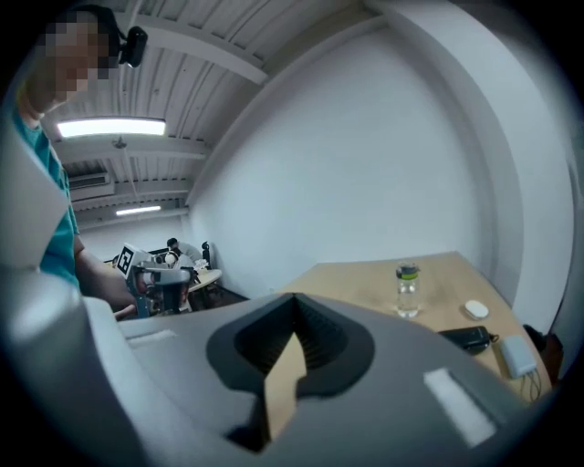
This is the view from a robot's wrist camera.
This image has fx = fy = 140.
Operator: So which is further, the point at [192, 225] or the point at [386, 121]?
[A] the point at [386, 121]
[B] the point at [192, 225]
Robot: B
Operator: Compare the point at [335, 156] with the point at [253, 188]: which one is closer to the camera?
[A] the point at [335, 156]
[B] the point at [253, 188]
Robot: A
Operator: closest to cam between the point at [400, 189] and the point at [339, 130]?
[A] the point at [400, 189]
[B] the point at [339, 130]
Robot: A
Operator: What's the camera's distance to the point at [233, 128]?
[A] 70.8 cm
[B] 260.2 cm
[C] 135.7 cm
Robot: C
Operator: Based on this photo, what's the distance between the point at [339, 130] and the point at [253, 188]?
[A] 44.1 cm
[B] 97.1 cm
[C] 213.4 cm
[D] 469.2 cm
Robot: B
Operator: how far apart the point at [386, 121] and the point at [192, 225]
[A] 430.2 cm
[B] 290.1 cm
Robot: A
